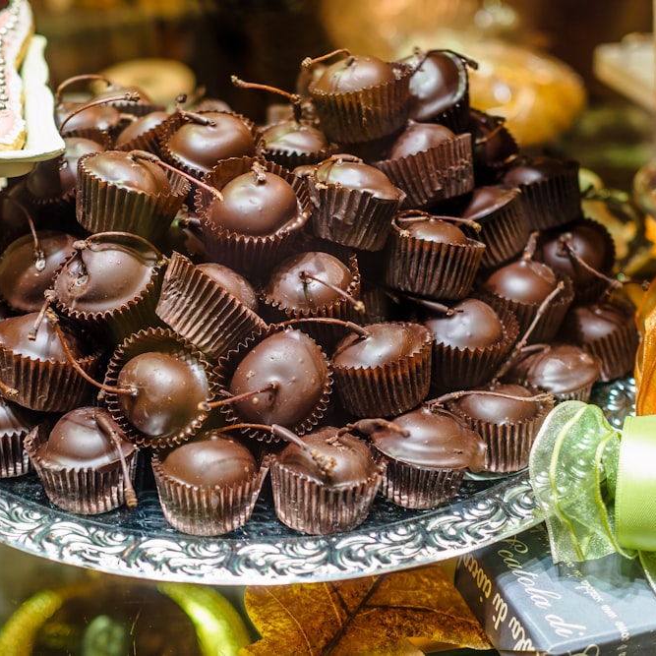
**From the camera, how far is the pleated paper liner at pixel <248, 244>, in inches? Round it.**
16 in from the camera.

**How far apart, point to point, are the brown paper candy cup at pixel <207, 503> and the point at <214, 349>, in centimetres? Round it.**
The distance is about 5 cm.

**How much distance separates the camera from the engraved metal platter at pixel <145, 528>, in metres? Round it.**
Its depth is about 0.39 m.

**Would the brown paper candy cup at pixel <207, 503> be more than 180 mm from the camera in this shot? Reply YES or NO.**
YES

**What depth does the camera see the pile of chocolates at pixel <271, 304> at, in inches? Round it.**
Estimated at 16 in.

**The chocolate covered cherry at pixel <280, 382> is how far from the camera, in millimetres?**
The chocolate covered cherry at pixel <280, 382> sits about 390 mm away.

